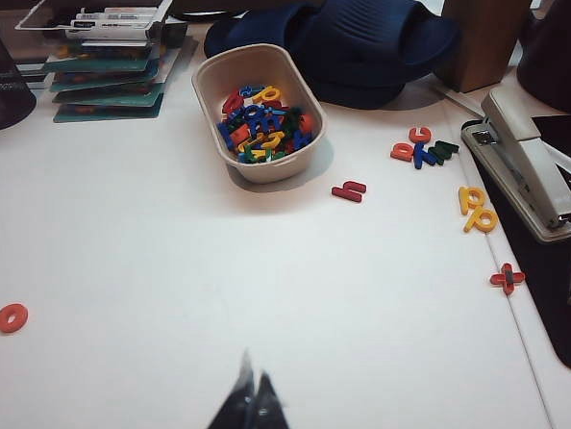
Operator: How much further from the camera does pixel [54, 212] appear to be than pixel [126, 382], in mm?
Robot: 117
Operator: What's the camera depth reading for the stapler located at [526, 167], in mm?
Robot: 399
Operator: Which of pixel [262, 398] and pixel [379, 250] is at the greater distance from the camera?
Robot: pixel [379, 250]
